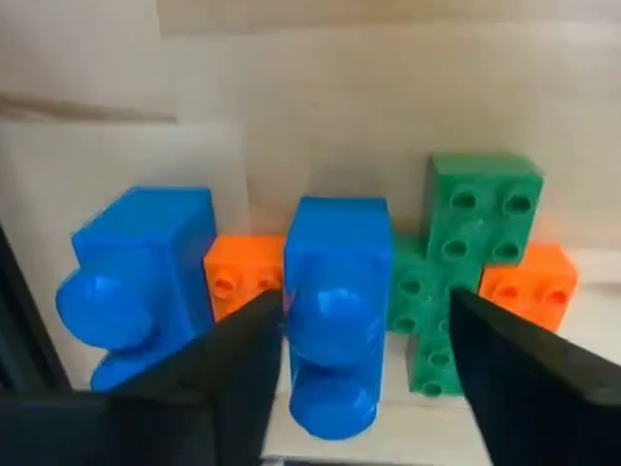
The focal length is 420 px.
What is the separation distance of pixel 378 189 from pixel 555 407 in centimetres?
10.2

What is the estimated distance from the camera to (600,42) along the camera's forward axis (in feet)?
0.397

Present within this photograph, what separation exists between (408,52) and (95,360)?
204 mm

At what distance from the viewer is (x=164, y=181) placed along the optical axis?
16.2 cm

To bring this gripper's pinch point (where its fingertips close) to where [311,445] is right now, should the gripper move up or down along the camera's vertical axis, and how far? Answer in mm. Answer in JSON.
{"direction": "down", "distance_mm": 99}

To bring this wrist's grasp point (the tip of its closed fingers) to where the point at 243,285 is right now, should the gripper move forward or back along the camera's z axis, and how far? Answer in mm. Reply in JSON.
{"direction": "forward", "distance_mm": 41}

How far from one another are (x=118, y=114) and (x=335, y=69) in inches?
3.08

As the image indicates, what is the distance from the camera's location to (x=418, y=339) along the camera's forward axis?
157 mm

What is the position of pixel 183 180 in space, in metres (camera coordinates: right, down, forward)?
(-0.048, -0.020, 0.161)

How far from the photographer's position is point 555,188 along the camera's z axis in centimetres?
14.6

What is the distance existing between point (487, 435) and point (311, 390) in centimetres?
5.6

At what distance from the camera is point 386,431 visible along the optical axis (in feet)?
0.729

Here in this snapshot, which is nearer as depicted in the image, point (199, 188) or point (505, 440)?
point (505, 440)

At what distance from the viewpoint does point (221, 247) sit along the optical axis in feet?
0.514

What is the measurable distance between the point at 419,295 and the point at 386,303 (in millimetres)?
30

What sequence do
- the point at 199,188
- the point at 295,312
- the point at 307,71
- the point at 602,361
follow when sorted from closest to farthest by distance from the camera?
the point at 602,361 < the point at 295,312 < the point at 307,71 < the point at 199,188

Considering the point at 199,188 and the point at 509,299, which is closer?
the point at 509,299

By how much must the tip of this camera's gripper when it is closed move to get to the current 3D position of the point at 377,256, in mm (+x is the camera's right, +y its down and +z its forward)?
(3, -13, 8)

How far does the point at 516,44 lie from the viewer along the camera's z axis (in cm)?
12.4

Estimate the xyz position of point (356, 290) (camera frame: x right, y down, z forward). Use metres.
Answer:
(0.012, 0.015, 0.108)

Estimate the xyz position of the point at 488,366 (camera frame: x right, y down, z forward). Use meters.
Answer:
(0.036, 0.027, 0.082)

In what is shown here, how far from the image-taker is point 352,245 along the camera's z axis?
0.392ft

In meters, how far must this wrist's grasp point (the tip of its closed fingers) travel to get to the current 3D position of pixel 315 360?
0.021

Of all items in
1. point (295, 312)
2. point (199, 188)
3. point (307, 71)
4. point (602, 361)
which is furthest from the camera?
point (199, 188)

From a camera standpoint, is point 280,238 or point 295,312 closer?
point 295,312

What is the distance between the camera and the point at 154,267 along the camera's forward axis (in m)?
0.125

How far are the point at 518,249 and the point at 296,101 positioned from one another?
0.284 feet
